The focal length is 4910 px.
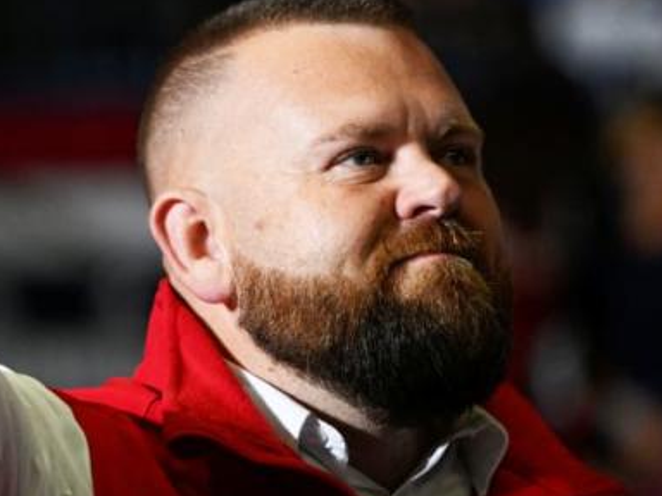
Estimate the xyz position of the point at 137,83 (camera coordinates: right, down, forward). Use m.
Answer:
(-0.76, -0.64, 19.15)

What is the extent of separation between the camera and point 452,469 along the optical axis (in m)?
6.11

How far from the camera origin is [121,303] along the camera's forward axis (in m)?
18.9

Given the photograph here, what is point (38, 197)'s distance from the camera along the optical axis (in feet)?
62.2

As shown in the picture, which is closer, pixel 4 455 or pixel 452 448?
pixel 4 455

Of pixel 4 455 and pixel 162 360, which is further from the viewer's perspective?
pixel 162 360

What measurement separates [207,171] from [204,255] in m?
0.10

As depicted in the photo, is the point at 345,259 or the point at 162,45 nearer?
the point at 345,259

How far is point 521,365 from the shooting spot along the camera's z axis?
565 inches

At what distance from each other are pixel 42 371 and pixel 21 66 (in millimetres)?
1952

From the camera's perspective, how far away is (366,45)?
6.02m

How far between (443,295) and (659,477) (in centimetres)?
987

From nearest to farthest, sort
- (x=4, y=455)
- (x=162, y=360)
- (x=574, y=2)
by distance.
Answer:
(x=4, y=455) < (x=162, y=360) < (x=574, y=2)

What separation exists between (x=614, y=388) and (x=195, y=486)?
1024 centimetres

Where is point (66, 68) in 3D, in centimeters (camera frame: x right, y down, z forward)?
(-106, -72, 1966)

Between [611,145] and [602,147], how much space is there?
0.25 meters

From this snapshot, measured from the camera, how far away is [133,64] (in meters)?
19.5

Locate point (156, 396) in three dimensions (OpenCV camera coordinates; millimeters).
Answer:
(-206, 176, 5786)

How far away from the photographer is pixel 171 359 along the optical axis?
19.3 feet

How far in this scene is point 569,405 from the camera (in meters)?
14.7

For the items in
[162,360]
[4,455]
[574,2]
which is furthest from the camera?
[574,2]

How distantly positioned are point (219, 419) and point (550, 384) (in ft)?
31.0

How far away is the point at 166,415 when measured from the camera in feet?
18.3
